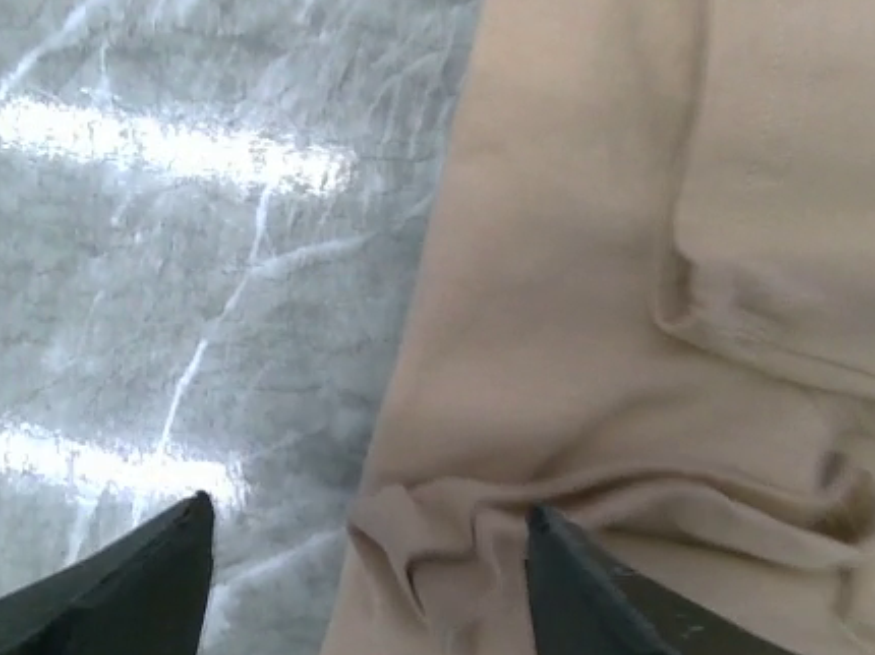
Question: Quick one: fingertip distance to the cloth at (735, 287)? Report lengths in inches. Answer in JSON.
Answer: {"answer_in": 4.0}

